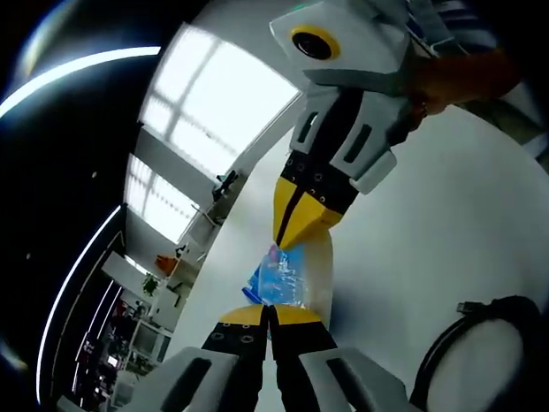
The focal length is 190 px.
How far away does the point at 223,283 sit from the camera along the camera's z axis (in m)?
0.548

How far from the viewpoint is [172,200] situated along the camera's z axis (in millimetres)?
3343

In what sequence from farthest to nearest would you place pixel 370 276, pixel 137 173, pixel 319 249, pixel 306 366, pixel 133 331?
pixel 137 173, pixel 133 331, pixel 370 276, pixel 319 249, pixel 306 366

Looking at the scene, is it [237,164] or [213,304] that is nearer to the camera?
[213,304]

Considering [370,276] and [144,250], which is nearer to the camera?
[370,276]

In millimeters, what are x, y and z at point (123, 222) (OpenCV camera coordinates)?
(-4483, 400, 4200)

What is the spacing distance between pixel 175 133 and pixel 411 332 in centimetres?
305.5

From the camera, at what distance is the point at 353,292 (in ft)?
0.647

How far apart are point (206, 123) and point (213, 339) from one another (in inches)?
102.51

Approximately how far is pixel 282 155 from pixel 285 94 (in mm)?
1196

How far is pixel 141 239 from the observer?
4.504 meters

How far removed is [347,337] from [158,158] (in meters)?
3.426

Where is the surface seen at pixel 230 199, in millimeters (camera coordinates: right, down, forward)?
(-581, -90, 2418)

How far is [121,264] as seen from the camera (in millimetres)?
4072

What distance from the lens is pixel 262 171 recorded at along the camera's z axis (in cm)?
130.0

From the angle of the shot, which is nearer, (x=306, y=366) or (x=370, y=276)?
(x=306, y=366)

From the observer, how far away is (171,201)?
3366 millimetres

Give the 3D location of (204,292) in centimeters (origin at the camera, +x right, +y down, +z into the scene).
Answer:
(-27.6, 33.6, 64.4)

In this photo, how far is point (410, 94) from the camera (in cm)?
6.5

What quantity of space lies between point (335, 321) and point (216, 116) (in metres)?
2.478

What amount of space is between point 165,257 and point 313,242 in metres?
3.580

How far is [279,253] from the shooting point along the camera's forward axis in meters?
0.133

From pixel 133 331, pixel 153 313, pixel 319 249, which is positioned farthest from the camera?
pixel 153 313
